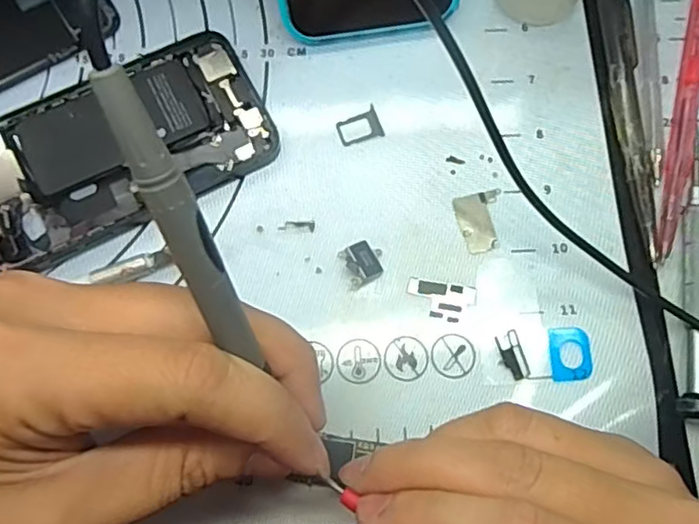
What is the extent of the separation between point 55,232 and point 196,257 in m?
0.13

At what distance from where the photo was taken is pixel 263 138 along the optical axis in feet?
0.84

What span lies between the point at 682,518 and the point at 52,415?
0.523 ft

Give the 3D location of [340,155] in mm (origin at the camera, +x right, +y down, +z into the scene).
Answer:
(-4, -44, 258)

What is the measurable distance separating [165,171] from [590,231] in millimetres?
180

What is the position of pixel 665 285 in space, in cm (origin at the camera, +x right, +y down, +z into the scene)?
(12.7, 1.0, 24.6)

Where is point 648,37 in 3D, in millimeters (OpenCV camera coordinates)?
(131, -98, 267)

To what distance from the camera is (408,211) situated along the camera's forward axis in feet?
0.83

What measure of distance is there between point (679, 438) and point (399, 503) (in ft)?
0.40

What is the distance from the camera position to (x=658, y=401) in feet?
0.74

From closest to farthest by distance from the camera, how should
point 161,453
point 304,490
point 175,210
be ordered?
point 175,210 → point 161,453 → point 304,490

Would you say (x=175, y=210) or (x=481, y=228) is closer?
(x=175, y=210)

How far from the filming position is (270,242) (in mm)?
249

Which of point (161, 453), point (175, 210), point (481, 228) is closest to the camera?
point (175, 210)

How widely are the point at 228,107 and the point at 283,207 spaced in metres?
0.05

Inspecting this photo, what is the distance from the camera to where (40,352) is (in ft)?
0.47

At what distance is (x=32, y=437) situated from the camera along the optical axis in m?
0.14

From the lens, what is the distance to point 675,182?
25.0cm

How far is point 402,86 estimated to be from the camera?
266mm

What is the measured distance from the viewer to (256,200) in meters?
0.25

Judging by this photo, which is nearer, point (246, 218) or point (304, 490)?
point (304, 490)

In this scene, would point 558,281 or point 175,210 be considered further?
point 558,281

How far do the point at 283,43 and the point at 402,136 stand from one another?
6.7cm
